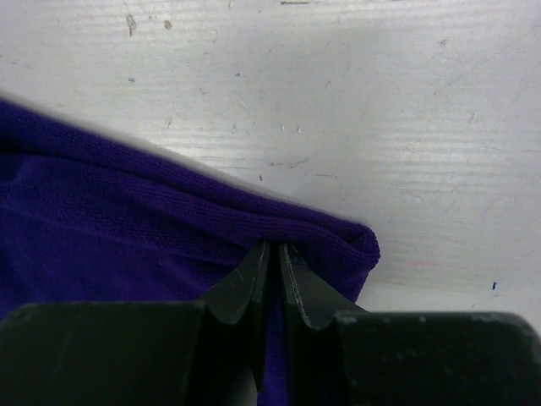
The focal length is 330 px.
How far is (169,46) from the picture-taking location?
0.415 ft

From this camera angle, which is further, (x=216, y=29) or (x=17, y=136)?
(x=17, y=136)

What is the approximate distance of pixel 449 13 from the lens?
0.350 feet

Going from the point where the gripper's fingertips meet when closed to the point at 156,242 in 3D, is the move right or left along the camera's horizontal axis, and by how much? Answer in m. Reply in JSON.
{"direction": "left", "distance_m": 0.055}

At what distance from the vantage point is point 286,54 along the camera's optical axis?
4.74 inches

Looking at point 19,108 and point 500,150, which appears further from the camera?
point 19,108

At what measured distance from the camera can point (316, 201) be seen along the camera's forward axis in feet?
0.471

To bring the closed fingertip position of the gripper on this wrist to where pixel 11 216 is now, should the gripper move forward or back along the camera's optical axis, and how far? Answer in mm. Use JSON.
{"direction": "forward", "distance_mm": 26}

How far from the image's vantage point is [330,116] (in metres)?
0.127

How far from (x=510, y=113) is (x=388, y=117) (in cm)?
4.1

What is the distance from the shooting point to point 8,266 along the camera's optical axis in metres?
0.194

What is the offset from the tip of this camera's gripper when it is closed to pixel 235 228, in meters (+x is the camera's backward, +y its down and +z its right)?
(0.000, -0.009, -0.017)

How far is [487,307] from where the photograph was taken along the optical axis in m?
0.151

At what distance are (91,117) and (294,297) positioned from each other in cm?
12.2

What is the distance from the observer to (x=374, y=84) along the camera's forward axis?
0.392 ft

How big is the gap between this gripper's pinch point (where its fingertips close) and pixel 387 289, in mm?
58

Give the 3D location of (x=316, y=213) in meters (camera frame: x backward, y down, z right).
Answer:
(-0.145, 0.002, 0.017)

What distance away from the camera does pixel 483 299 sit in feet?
0.491

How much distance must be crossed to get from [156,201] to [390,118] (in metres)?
0.106

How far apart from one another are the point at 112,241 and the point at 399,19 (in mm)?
159

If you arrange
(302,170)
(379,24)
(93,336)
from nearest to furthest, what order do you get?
1. (93,336)
2. (379,24)
3. (302,170)

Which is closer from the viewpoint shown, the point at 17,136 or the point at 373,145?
the point at 373,145

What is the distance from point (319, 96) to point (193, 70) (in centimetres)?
5.0

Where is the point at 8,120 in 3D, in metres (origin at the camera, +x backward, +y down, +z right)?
(-0.149, -0.040, -0.122)

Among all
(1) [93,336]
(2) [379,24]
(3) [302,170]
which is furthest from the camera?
(3) [302,170]

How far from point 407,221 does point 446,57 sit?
0.063 meters

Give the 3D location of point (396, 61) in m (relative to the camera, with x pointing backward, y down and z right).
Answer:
(-0.115, -0.051, 0.041)
